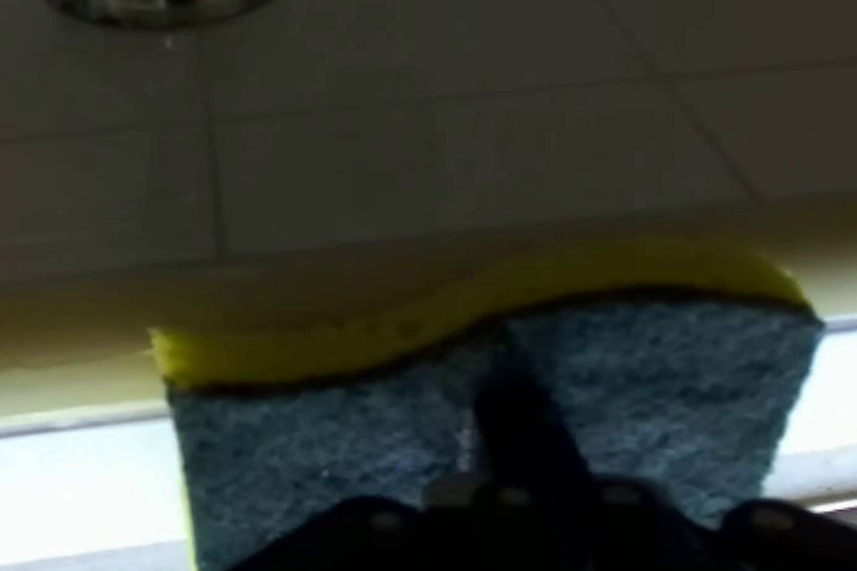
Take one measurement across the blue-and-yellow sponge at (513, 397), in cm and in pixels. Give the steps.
Real span ≈ 11.2 cm
Edge pixels: (177, 437), (812, 362)
Apparent span = √((812 − 177)² + (437 − 362)²) = 639 px
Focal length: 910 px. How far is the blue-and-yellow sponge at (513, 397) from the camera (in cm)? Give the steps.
Depth = focal length × real span / apparent span = 910 × 11.2 / 639 = 15.9 cm
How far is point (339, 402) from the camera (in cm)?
15.8
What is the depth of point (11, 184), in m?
0.19
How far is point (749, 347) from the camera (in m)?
0.16
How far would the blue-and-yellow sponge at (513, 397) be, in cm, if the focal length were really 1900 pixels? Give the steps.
Depth = focal length × real span / apparent span = 1900 × 11.2 / 639 = 33.3 cm
